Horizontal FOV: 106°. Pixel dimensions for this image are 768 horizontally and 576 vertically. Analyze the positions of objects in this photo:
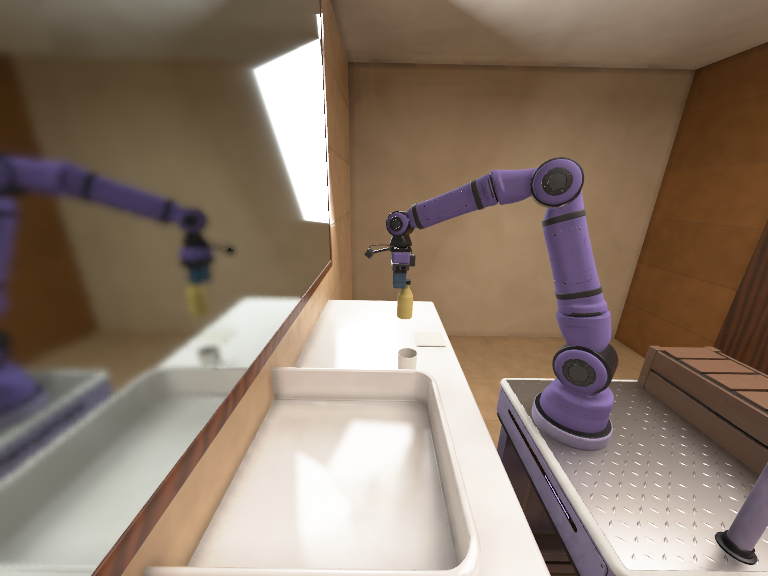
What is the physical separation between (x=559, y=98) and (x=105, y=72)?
10.805 ft

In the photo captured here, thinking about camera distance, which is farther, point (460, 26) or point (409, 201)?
point (409, 201)

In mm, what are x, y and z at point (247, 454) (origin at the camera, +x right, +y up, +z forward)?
(-339, -414, 726)

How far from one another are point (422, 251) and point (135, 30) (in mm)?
2804

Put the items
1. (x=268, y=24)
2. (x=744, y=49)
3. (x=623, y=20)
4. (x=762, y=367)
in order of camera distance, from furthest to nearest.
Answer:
(x=744, y=49), (x=762, y=367), (x=623, y=20), (x=268, y=24)

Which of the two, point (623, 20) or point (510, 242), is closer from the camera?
point (623, 20)

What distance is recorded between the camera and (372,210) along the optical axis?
2.90 metres

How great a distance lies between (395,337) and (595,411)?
2.609ft

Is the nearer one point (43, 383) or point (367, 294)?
point (43, 383)

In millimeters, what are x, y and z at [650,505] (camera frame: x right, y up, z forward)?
(563, -460, 618)

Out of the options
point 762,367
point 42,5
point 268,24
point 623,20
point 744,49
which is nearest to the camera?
point 42,5

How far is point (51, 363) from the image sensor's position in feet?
0.78

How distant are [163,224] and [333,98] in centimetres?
187.0

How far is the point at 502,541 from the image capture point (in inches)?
22.67

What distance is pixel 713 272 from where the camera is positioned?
7.738ft

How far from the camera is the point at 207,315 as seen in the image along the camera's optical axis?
0.45 metres

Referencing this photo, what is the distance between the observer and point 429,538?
22.00 inches

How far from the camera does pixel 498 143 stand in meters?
2.71

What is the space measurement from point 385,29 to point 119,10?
2263 millimetres

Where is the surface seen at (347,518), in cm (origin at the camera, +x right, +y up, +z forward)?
(-7.4, -46.5, 59.0)

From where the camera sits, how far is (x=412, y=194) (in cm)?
285.4

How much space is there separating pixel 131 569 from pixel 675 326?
3749 mm

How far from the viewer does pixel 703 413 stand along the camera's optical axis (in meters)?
0.80
